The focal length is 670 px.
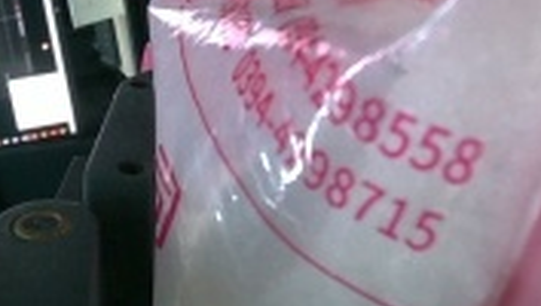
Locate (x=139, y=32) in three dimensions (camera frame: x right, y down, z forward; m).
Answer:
(-0.267, -0.244, 1.321)

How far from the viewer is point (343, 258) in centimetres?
6.4

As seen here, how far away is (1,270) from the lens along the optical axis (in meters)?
0.069

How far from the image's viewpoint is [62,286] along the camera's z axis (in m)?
0.067

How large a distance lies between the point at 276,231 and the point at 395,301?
0.044ft

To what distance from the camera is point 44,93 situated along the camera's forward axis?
2.092 metres

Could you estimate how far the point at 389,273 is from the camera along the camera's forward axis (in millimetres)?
63

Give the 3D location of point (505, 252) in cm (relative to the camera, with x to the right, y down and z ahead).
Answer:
(2.1, 0.9, 6.0)

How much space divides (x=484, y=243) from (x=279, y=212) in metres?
0.020

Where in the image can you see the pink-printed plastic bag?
(377, 215)

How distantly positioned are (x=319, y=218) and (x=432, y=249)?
1.1 centimetres

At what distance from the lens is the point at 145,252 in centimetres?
8.2

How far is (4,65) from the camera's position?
2046 mm

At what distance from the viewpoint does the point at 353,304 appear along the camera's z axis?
0.064 meters
